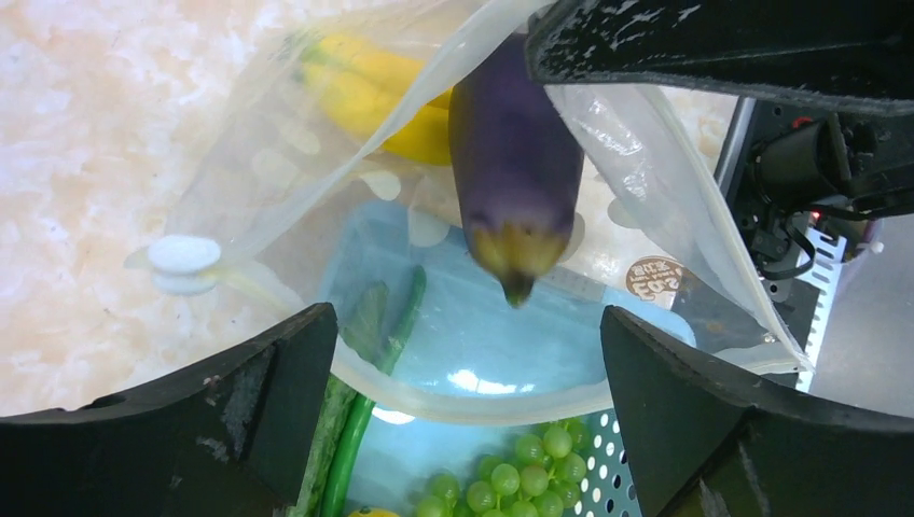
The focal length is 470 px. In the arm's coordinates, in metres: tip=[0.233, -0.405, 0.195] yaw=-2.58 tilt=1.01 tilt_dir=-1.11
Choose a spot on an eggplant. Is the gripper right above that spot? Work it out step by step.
Eggplant: at (515, 148)
Going straight down, the gripper lands at: (423, 320)
Offset right in the image ≈ 0.029 m
Offset up in the image ≈ 0.075 m
Image right, in the arm's axes = (cos(yaw), sin(yaw)) = (cos(-2.58), sin(-2.58)) = (-0.846, -0.533)
Image up, in the arm's axes = (-sin(yaw), cos(yaw)) = (0.533, -0.846)
Move = offset right * image right + offset up * image up = 0.029 * (-0.846, -0.533) + 0.075 * (0.533, -0.846) = (0.015, -0.079) m
Goal = tip + move = (0.233, -0.405) + (0.015, -0.079) = (0.248, -0.484) m
Length of the move = sqrt(0.015^2 + (-0.079)^2) = 0.080 m
Lined up (within 0.02 m)? 0.080 >= 0.02, so no
